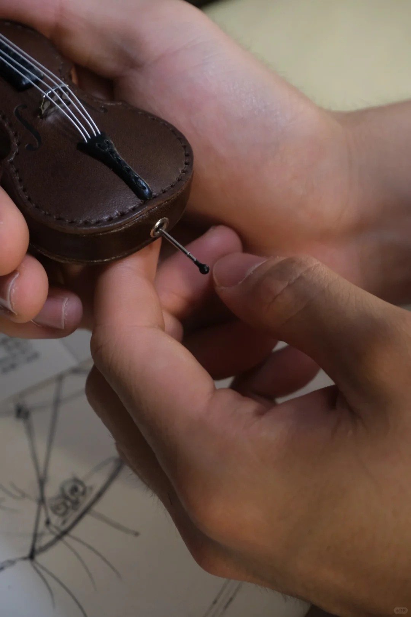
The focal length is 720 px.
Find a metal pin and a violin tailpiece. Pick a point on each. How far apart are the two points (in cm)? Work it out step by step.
Metal pin: pixel (166, 235), depth ≈ 20.5 cm
Violin tailpiece: pixel (116, 164), depth ≈ 20.1 cm
Offset across the image ≈ 2.4 cm
Depth offset = 20.5 − 20.1 = 0.4 cm
Distance = √(offset across the image² + depth offset²) = √(2.4² + 0.4²) = 2.4 cm
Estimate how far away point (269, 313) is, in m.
0.193
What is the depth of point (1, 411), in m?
0.275
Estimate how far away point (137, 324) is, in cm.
19.9
